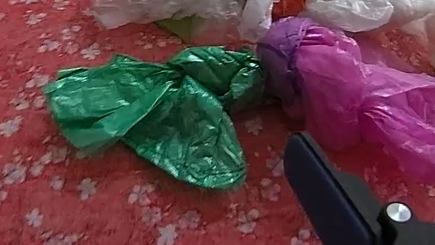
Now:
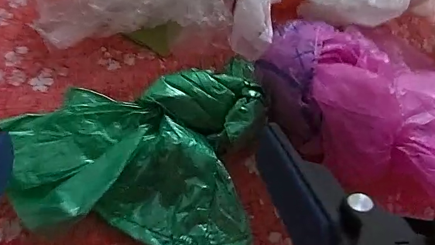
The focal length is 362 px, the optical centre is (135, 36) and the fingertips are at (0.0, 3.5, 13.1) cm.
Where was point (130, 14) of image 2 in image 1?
[165, 5]
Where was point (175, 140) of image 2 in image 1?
[192, 91]
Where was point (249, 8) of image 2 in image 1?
[254, 5]
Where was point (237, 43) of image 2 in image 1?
[244, 32]
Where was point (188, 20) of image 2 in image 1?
[209, 13]
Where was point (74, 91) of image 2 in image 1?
[118, 56]
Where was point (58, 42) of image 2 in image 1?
[107, 23]
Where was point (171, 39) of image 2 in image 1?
[195, 29]
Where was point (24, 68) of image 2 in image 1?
[77, 42]
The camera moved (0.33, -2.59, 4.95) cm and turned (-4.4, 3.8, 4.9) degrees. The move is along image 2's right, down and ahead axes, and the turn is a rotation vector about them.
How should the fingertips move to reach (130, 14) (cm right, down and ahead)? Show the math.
In image 1: (165, 5)
Lens distortion: small
With the camera's turn undone = (165, 5) rotated by (4.4, -3.8, -4.9) degrees = (137, -25)
Disparity in y = -25 - 14 = -39 px
Pixels from centre = -25 - 36 = -61 px
Depth = (focal length * move down - pixels from centre * move ahead) / disparity = (362 * (-2.59) - (-61) * 4.95) / (-39) = (-937.58 - (-301.95)) / (-39) = -635.63 / (-39) = 16.3 cm
Right of the camera = (x - centre x) * depth / focal length = (130 - 135) * 16.3 / 362 = -0.2 cm
Down from the camera = (y - centre y) * depth / focal length = (14 - 36) * 16.3 / 362 = -1.0 cm
From the fingertips = (right, down, depth) - fingertips = (-0.2, -1.0, 16.3) - (0.0, 3.5, 13.1) = (-0.2, -4.5, 3.2) cm
Between the fingers? no
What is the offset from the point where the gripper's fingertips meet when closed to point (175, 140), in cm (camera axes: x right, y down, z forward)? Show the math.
In image 1: (192, 91)
Lens distortion: small
With the camera's turn undone = (192, 91) rotated by (4.4, -3.8, -4.9) degrees = (170, 59)
Disparity in y = 59 - 140 = -81 px
Pixels from centre = 59 - 36 = 23 px
Depth = (focal length * move down - pixels from centre * move ahead) / disparity = (362 * (-2.59) - 23 * 4.95) / (-81) = (-937.58 - 113.85) / (-81) = -1051.43 / (-81) = 13.0 cm
Right of the camera: about 1.5 cm
Down from the camera: about 3.9 cm
From the fingertips = (right, down, depth) - fingertips = (1.5, 3.9, 13.0) - (0.0, 3.5, 13.1) = (1.5, 0.4, -0.1) cm
Between the fingers? yes
